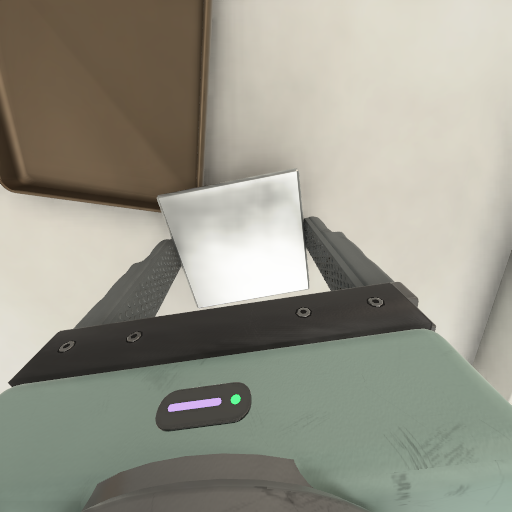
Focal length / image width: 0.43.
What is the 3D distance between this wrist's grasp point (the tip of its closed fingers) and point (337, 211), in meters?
0.098

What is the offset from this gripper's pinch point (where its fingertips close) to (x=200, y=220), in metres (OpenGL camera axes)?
(-0.028, 0.015, 0.014)

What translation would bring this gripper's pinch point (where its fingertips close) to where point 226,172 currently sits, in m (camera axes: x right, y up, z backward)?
(-0.013, 0.060, -0.015)

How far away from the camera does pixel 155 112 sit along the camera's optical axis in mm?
177

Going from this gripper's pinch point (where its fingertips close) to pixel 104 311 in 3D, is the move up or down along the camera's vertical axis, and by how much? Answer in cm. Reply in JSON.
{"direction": "down", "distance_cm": 3.5}

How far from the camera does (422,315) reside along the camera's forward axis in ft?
0.199

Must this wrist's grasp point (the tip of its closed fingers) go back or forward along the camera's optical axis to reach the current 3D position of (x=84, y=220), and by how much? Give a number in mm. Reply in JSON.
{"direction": "forward", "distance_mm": 30}

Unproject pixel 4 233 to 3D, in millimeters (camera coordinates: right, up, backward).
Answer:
(-232, 21, -218)

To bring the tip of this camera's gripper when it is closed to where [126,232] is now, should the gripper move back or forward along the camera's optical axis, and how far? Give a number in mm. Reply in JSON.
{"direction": "forward", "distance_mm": 36}

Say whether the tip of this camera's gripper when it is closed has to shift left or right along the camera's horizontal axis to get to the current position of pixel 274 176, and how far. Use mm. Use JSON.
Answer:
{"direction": "right", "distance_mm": 25}

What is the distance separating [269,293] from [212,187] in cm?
9.7

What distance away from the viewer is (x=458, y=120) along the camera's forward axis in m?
0.188

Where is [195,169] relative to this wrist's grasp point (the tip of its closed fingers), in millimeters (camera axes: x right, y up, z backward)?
(-38, 61, -9)

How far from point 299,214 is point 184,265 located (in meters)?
0.097

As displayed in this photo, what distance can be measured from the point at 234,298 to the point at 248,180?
9.8 centimetres

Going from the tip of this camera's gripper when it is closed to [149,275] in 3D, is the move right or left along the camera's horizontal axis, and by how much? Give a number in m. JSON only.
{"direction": "left", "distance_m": 0.049}

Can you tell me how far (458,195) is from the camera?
0.214 m

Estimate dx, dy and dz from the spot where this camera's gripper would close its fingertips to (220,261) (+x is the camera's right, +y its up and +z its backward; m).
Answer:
(-0.016, -0.015, -0.001)

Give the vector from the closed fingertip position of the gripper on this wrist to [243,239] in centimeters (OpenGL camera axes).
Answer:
(0.3, 0.2, 0.6)

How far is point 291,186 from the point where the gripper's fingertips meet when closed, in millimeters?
57
